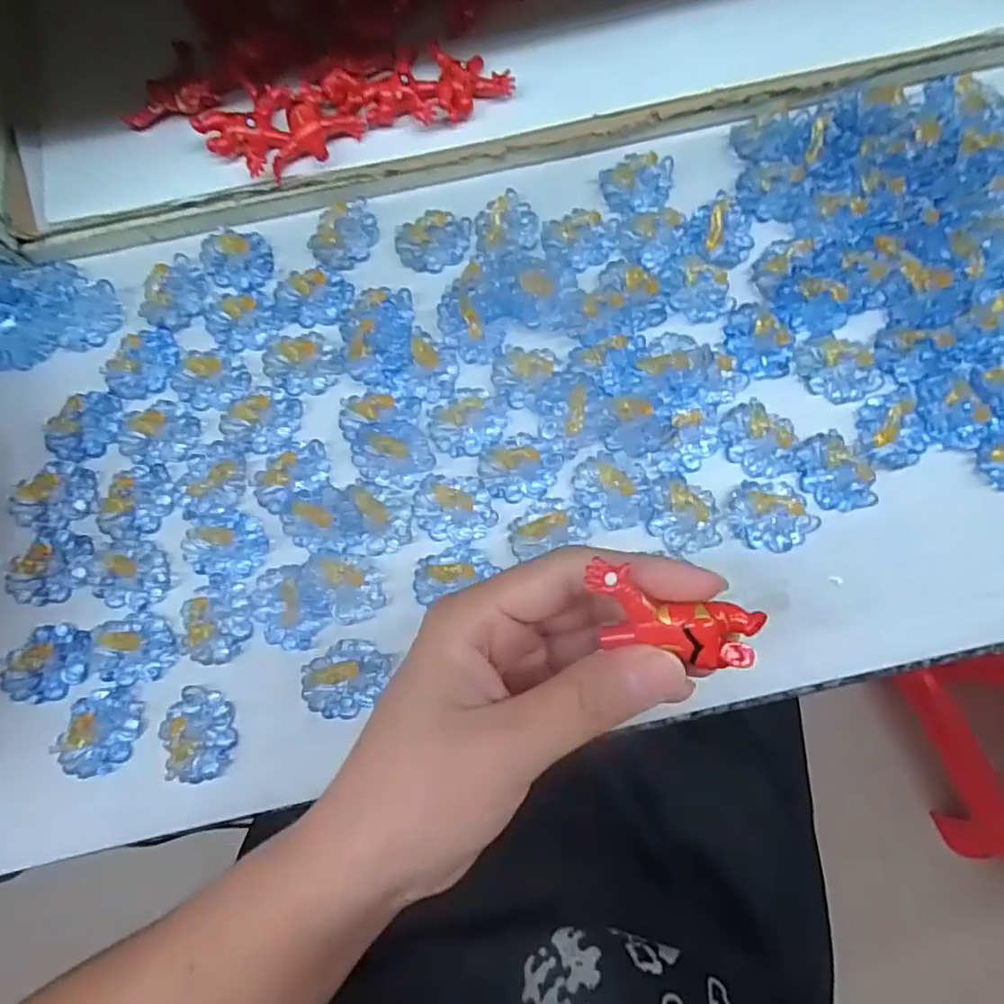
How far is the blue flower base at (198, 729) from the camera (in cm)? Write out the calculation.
Opposite edges: (195, 686), (195, 784)
Real size ≈ 4.2 cm
Size in pixels = 784 − 686 = 98 px
Focal length ≈ 600 px
Depth = focal length × real size / size in pixels = 600 × 4.2 / 98 = 25.7 cm
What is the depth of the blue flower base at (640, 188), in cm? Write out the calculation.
Opposite edges: (598, 182), (673, 182)
Real size ≈ 3.7 cm
Size in pixels = 673 − 598 = 75 px
Depth = focal length × real size / size in pixels = 600 × 3.7 / 75 = 29.6 cm
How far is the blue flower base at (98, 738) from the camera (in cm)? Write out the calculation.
Opposite edges: (98, 690), (98, 775)
Real size ≈ 3.7 cm
Size in pixels = 775 − 690 = 85 px
Depth = focal length × real size / size in pixels = 600 × 3.7 / 85 = 26.1 cm
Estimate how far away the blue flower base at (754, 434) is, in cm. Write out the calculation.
Opposite edges: (720, 438), (797, 438)
Real size ≈ 3.5 cm
Size in pixels = 797 − 720 = 77 px
Depth = focal length × real size / size in pixels = 600 × 3.5 / 77 = 27.3 cm
